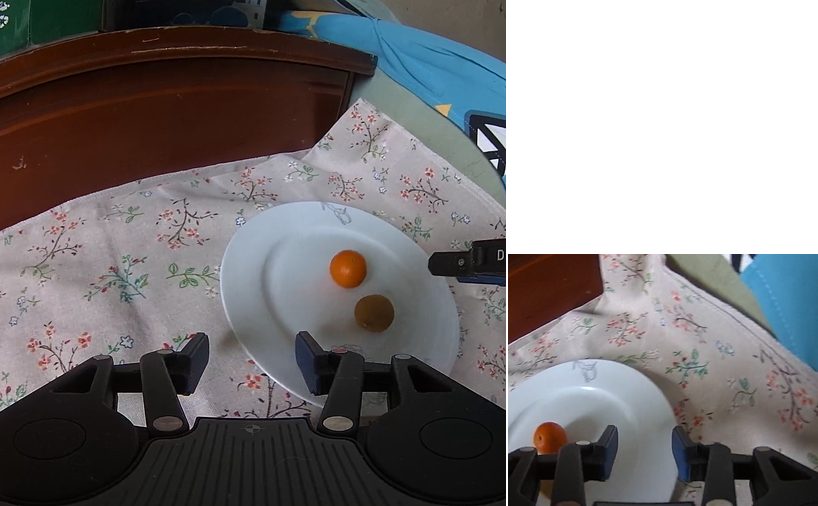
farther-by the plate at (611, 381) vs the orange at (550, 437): 7.3cm
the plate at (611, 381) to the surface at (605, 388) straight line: 0.9cm
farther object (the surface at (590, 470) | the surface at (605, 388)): the surface at (605, 388)
